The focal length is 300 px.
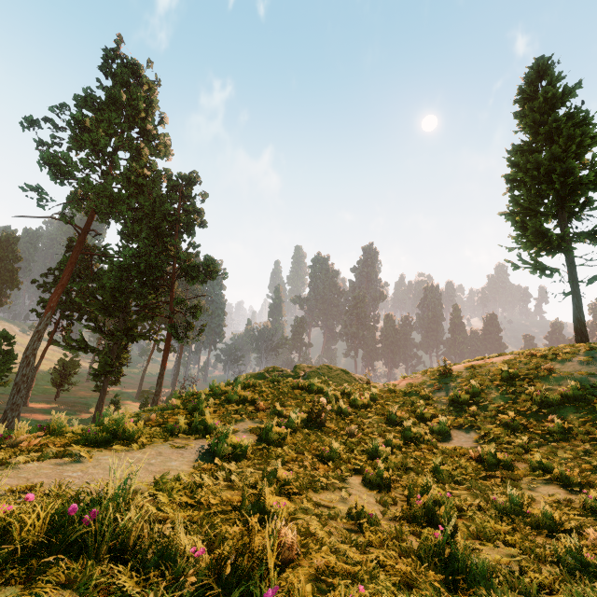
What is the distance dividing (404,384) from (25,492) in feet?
45.3

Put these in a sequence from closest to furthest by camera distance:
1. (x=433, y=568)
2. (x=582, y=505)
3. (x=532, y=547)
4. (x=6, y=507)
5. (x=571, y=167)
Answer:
(x=6, y=507), (x=433, y=568), (x=532, y=547), (x=582, y=505), (x=571, y=167)

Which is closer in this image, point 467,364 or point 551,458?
point 551,458

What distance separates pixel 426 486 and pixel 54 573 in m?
4.61

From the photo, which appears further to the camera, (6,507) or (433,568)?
(433,568)

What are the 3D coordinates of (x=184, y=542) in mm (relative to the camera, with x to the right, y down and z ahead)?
(-759, 1621, 1983)

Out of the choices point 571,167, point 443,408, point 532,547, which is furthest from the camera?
point 571,167

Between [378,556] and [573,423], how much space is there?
833 centimetres

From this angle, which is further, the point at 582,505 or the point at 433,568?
the point at 582,505

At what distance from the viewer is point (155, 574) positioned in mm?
1768

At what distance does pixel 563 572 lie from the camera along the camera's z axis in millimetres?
2961

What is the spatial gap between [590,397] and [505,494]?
580 centimetres

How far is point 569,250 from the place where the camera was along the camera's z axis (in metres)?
14.7

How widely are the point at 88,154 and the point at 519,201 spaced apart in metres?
37.5

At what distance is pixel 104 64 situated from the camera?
3469 centimetres

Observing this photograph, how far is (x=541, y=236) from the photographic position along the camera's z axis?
14.1 m

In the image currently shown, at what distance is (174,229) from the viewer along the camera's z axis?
3438cm

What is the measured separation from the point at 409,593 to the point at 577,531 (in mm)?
3436

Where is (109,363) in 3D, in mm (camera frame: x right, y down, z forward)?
(-22524, 7731, 35594)

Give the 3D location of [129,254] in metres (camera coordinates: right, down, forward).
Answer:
(-15.74, -4.12, 27.75)

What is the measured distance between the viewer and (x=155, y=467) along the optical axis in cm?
406

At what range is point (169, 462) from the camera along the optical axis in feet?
14.4

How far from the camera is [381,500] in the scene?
14.3 ft
